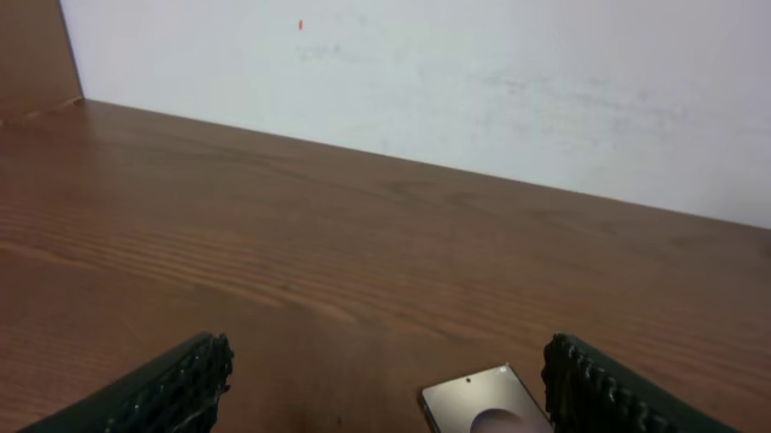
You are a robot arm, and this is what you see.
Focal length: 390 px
Move the jaws to point at the phone located at [480, 403]: how far each way?
a) right 2.4 inches / down 6.1 inches
b) left 2.4 inches / up 6.1 inches
c) right 2.4 inches / up 6.1 inches
d) left 2.4 inches / down 6.1 inches
Answer:
a) right 2.4 inches / down 6.1 inches
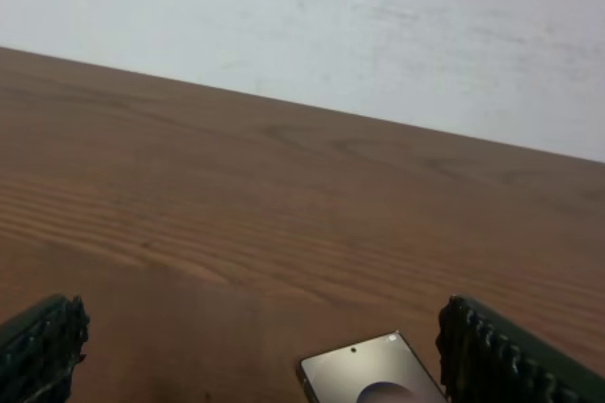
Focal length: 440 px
Move the jaws to point at the phone located at [371, 375]: how far each way?
a) left 2.5 inches / up 6.1 inches
b) left 2.5 inches / down 6.1 inches
c) right 2.5 inches / down 6.1 inches
d) right 2.5 inches / up 6.1 inches
Answer:
c) right 2.5 inches / down 6.1 inches
